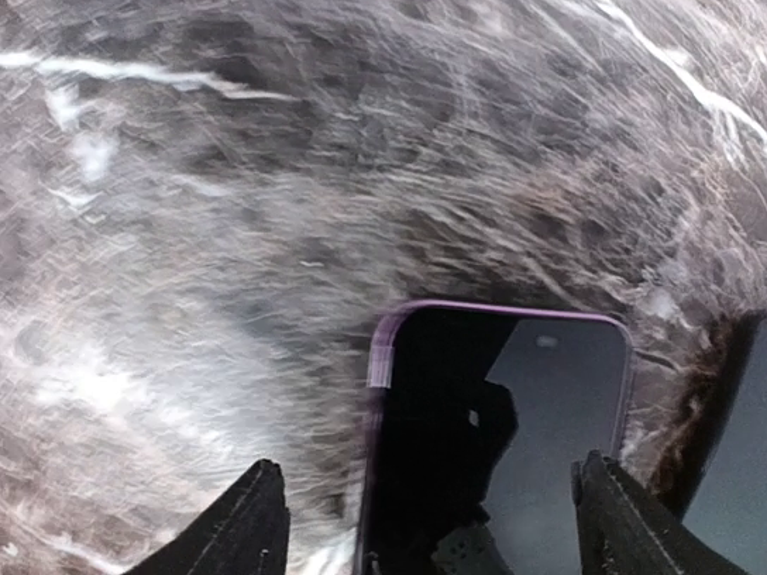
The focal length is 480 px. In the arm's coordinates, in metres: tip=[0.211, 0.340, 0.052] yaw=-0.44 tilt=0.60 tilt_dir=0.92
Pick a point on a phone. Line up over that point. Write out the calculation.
Phone: at (496, 396)
Spot straight below the gripper: (420, 454)
Gap right in the image ≈ 0.020 m
Gap up in the image ≈ 0.015 m
Image right, in the arm's axes = (cos(yaw), sin(yaw)) = (cos(-0.44), sin(-0.44)) = (0.905, -0.426)
Image up, in the arm's axes = (-sin(yaw), cos(yaw)) = (0.426, 0.905)
Move = gap right × image right + gap up × image up = 0.020 × (0.905, -0.426) + 0.015 × (0.426, 0.905) = (0.024, 0.005) m
New position = tip + move = (0.211, 0.340) + (0.024, 0.005) = (0.235, 0.345) m
Distance to move = √(0.024² + 0.005²) = 0.025 m
Already lined up (within 0.02 m)? 0.025 ≥ 0.02, so no
